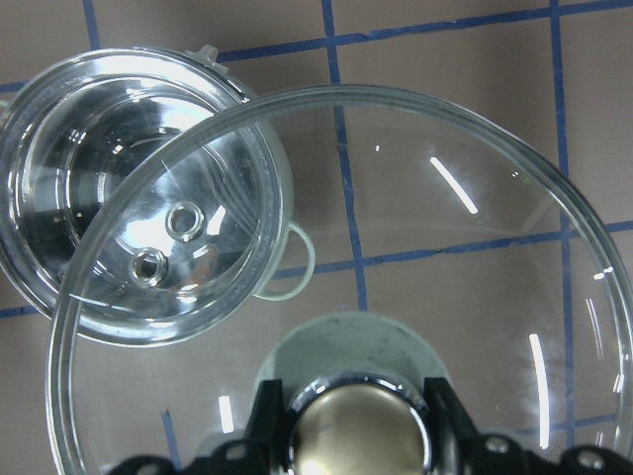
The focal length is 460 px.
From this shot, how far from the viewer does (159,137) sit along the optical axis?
1.464 ft

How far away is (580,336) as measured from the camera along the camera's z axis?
53.6cm

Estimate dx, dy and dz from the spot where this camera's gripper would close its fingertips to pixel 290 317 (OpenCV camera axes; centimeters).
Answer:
(-4.4, 3.3, 36.1)

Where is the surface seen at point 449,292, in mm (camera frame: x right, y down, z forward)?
(149, 62, 522)

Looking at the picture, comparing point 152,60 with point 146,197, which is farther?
point 152,60

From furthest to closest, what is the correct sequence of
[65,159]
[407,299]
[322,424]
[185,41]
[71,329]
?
[407,299]
[185,41]
[65,159]
[71,329]
[322,424]

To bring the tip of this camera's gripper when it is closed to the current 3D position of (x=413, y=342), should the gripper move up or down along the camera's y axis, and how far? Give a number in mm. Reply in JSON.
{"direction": "up", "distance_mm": 23}

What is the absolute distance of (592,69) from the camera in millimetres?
487

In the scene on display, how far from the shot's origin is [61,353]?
19.2 centimetres

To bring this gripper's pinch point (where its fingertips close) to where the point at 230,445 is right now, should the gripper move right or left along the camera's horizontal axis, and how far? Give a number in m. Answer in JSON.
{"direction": "left", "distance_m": 0.033}

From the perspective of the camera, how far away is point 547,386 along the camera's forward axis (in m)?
0.544

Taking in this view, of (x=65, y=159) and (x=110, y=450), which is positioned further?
(x=110, y=450)

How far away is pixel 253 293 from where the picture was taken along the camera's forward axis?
1.079ft

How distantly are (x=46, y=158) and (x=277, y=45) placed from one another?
0.246m

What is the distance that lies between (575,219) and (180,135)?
16.9 centimetres

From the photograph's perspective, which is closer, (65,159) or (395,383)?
(395,383)

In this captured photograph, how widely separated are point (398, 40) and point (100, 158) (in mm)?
321

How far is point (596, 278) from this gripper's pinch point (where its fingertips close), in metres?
0.116

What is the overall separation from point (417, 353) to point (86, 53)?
0.337 m

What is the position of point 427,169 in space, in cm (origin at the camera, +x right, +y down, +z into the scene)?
(10.9, -6.7, 45.8)

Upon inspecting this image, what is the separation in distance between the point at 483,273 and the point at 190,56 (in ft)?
1.230

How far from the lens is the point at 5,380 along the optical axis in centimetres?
52.7

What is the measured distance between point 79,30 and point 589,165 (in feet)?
1.837

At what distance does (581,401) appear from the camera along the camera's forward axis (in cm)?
54.9

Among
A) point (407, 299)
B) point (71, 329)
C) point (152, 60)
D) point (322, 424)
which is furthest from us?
point (407, 299)

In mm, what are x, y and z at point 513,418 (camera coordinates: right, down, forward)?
(234, 216, 549)

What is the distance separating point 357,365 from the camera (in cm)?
13.8
